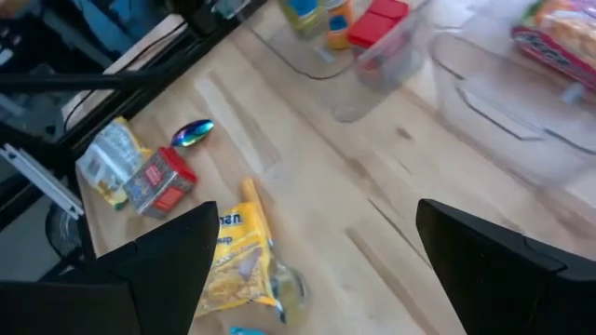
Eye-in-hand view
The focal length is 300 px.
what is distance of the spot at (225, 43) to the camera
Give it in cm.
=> I'd say 54.4 cm.
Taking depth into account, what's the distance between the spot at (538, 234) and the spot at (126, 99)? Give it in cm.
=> My estimate is 63.5 cm.
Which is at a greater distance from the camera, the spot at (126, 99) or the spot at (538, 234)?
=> The more distant is the spot at (126, 99).
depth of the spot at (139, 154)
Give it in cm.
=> It's roughly 46.5 cm from the lens.
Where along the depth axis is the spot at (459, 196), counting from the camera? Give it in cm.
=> Somewhere near 31.1 cm.
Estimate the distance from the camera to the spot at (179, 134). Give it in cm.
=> 46.7 cm, roughly.
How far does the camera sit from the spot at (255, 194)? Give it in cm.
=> 39.1 cm or so.
